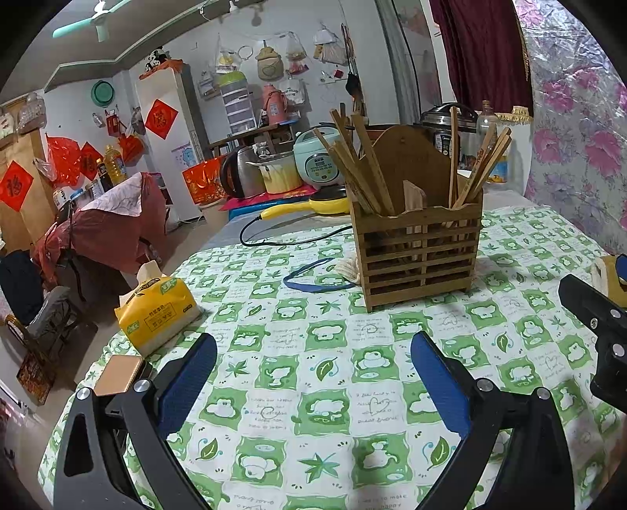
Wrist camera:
From the viewpoint of this photo, the spot at pixel [204, 209] is 178.9cm away.
The camera is separated from the spot at pixel [256, 320] by 29.4cm.
The spot at pixel [456, 415] has a depth from the camera of 6.1cm.
The distance from the camera to the spot at pixel [148, 143] is 198.4cm.
The distance of the spot at pixel [148, 143] from the spot at pixel [308, 336] is about 294.3cm.
Relative to the camera, the spot at pixel [115, 215] sits at a depth of 108.8cm.
Going straight from the spot at pixel [256, 320] to the spot at pixel [204, 209] covers 179.3cm.
The scene depth at the spot at pixel [308, 336] is 25.8cm.
